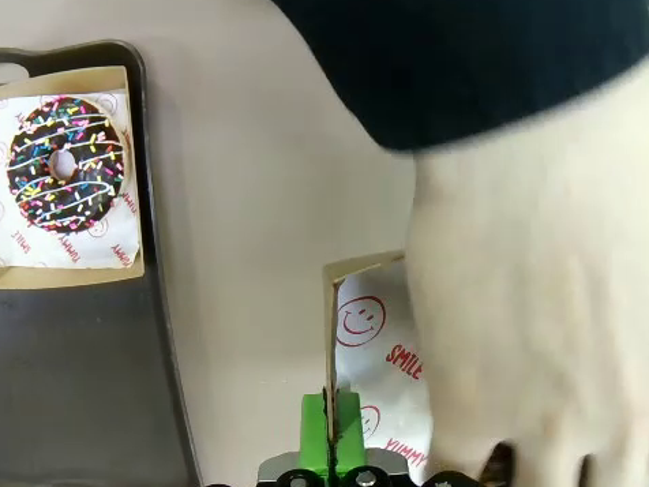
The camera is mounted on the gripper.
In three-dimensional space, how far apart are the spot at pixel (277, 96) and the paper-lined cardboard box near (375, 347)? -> 239 millimetres
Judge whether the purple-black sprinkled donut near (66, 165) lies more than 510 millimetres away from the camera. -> no
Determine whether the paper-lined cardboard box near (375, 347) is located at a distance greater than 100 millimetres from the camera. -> yes
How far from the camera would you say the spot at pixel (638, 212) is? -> 104 millimetres
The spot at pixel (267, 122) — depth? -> 345 millimetres
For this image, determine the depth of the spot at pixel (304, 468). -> 106 millimetres
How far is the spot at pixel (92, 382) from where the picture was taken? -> 366 millimetres
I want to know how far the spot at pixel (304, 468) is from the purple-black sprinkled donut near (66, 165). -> 274 millimetres
